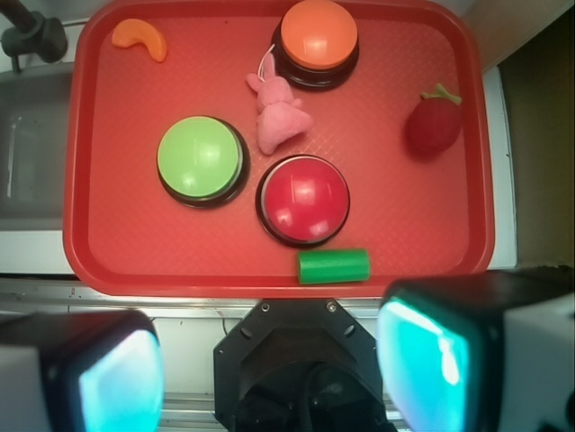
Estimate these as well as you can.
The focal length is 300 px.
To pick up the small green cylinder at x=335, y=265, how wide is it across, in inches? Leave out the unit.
1.1
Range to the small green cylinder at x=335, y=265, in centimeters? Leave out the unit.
25.9
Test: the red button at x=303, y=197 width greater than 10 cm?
No
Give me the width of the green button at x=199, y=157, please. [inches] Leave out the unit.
2.8
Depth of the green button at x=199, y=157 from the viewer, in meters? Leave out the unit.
0.249
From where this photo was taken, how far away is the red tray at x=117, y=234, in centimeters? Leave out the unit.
27.8
